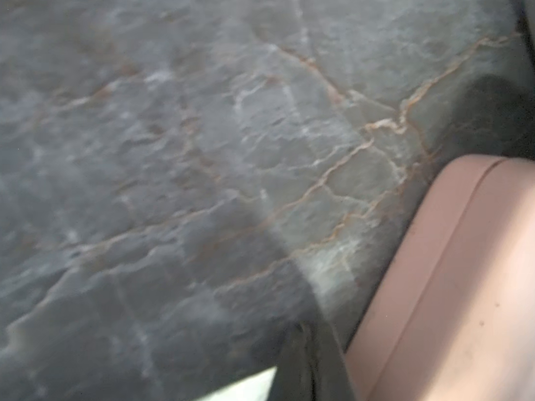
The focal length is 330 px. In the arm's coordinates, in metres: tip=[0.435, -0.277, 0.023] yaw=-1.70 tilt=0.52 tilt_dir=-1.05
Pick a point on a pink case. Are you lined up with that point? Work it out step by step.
Pink case: at (492, 309)
Spot straight below the gripper: (298, 336)
Offset right in the image ≈ 0.037 m
Offset up in the image ≈ 0.016 m
Image right, in the arm's axes = (cos(yaw), sin(yaw)) = (cos(-1.70), sin(-1.70)) = (-0.129, -0.992)
Image up, in the arm's axes = (-sin(yaw), cos(yaw)) = (0.992, -0.129)
Move = offset right * image right + offset up * image up = 0.037 * (-0.129, -0.992) + 0.016 * (0.992, -0.129) = (0.011, -0.039) m
Target = tip + move = (0.435, -0.277) + (0.011, -0.039) = (0.446, -0.316) m
Length of the move = sqrt(0.011^2 + (-0.039)^2) = 0.041 m
Lined up (within 0.02 m)? 0.041 >= 0.02, so no
